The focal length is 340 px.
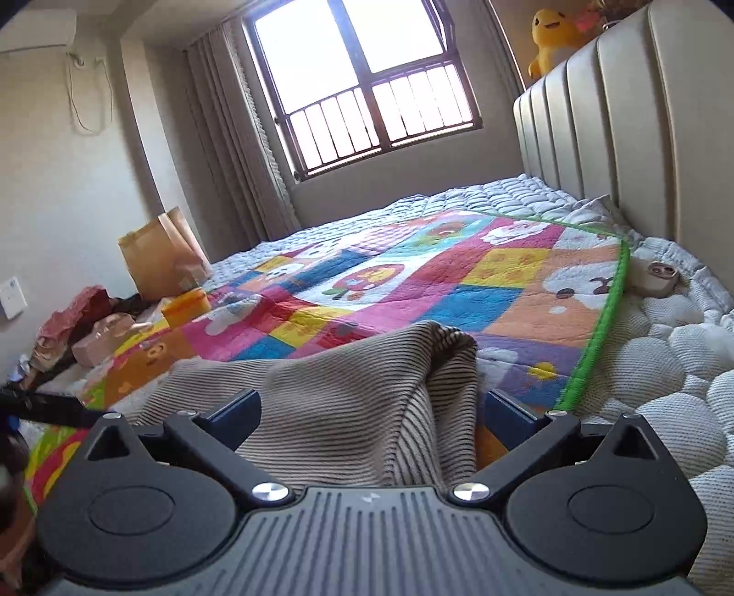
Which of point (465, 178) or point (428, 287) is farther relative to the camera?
point (465, 178)

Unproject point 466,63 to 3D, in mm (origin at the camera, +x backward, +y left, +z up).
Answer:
(-1691, -601, 1569)

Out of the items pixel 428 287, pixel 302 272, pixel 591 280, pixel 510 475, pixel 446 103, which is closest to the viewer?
pixel 510 475

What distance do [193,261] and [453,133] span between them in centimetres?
172.9

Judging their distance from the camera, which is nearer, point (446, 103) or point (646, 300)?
point (646, 300)

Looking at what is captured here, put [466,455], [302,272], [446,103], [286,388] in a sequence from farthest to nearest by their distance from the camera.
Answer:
[446,103] → [302,272] → [286,388] → [466,455]

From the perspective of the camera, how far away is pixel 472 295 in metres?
0.392

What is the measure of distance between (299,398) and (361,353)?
5.6 centimetres

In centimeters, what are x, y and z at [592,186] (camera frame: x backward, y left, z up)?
(-55.0, -44.5, 25.1)

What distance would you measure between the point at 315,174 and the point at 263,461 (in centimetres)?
241.3

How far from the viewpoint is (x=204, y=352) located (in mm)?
507

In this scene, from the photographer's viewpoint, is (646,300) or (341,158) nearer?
(646,300)

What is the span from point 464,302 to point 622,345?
0.626ft

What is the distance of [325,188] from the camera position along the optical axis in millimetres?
2318

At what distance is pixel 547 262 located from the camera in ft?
1.254

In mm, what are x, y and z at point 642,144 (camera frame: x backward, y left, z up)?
(-315, -369, 228)

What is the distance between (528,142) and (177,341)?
1.209 metres

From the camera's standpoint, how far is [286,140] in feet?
7.459

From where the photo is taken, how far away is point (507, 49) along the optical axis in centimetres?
148.7

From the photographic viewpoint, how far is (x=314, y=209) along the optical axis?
2.404 m

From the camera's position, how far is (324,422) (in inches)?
8.17

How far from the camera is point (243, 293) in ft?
2.609

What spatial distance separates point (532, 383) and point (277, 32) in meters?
2.908
